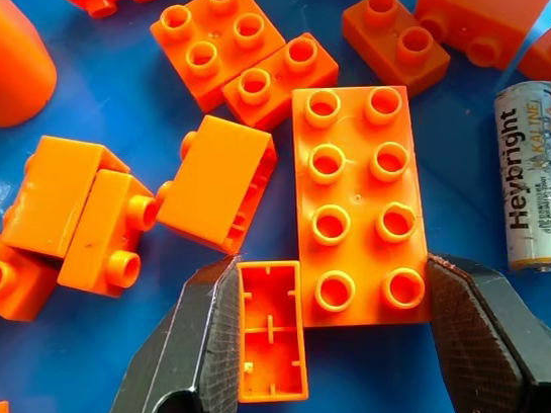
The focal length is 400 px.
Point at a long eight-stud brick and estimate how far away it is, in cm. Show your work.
Position in the image: (359, 203)
Opposite edges: (354, 87), (366, 324)
Size in pixels = √((366 − 354)² + (324 − 87)²) = 237 px
Real size ≈ 6.0 cm
Distance = focal length × real size ÷ size in pixels = 400 × 6.0 ÷ 237 = 10.1 cm
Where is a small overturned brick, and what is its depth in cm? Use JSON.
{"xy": [270, 329], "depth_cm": 9.4}
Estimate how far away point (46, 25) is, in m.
0.137
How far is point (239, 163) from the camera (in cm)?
10.0
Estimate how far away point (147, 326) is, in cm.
10.4
